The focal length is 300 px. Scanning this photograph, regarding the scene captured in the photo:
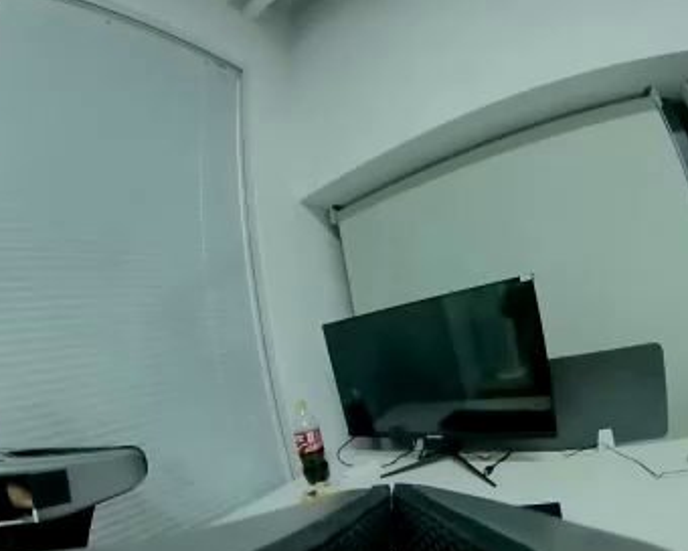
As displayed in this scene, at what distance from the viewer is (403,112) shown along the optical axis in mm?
1067

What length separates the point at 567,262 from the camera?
31.33 inches

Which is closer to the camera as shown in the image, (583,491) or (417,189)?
(583,491)

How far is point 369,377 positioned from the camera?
84.1 centimetres

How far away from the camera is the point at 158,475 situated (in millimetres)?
632

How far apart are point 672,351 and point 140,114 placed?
1777 mm

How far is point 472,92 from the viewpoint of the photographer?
0.901 m

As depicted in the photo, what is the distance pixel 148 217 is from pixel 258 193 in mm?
429

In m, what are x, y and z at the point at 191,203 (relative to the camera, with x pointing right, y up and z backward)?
(-0.503, 0.247, -1.005)

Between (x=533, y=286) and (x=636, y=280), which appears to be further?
(x=636, y=280)

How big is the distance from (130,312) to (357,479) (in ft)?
2.539

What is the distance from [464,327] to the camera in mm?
658

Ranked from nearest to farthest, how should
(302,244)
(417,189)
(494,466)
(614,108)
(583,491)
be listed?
1. (583,491)
2. (494,466)
3. (614,108)
4. (417,189)
5. (302,244)

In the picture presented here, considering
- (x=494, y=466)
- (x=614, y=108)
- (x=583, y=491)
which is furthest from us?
(x=614, y=108)

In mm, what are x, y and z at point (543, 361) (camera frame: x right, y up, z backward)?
(411, -166, -537)

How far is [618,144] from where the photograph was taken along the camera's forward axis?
72.0cm

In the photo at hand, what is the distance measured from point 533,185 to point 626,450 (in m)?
0.822

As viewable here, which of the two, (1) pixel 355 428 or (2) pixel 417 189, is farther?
(2) pixel 417 189

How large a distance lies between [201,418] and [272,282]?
0.516m

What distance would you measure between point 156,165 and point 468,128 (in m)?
1.005

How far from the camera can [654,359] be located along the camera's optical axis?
0.461 meters

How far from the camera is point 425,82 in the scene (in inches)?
40.08

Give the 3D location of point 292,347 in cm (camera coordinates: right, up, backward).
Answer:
(-18.9, -25.2, -108.5)
